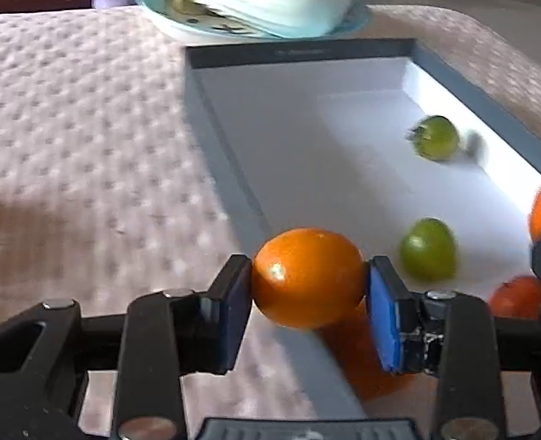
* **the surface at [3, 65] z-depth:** 37.1 cm
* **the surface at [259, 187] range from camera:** 28.7 cm
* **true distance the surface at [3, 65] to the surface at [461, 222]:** 34.2 cm
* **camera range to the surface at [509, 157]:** 30.1 cm
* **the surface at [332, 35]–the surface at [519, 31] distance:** 208.6 cm
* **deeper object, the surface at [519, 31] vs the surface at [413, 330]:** The surface at [519, 31]
